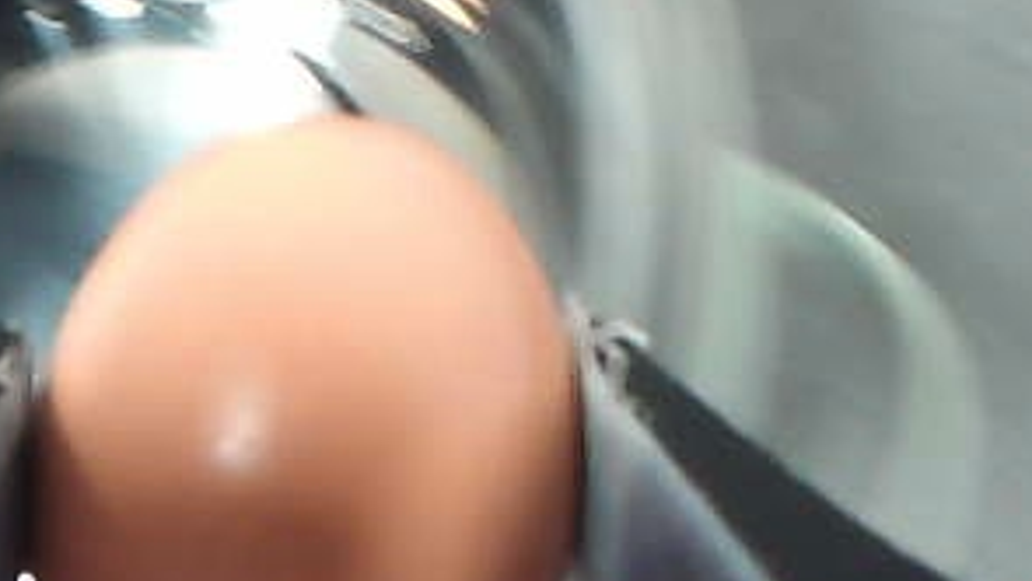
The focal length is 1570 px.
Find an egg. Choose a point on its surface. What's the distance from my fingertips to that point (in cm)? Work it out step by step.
Where the fingertips would meet: pixel (320, 366), depth: about 13.4 cm
Egg: pixel (306, 488), depth: about 10.5 cm
Ahead = object depth - fingertip depth = 10.5 - 13.4 = -2.9 cm
Right of the fingertips: about -0.1 cm
Down from the fingertips: about 0.3 cm
Straight-line distance = sqrt(ahead^2 + right^2 + down^2) = sqrt((-2.9)^2 + (-0.1)^2 + 0.3^2) = 2.9 cm
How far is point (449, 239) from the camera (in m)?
0.12
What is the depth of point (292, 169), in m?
0.12
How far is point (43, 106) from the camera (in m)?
0.34
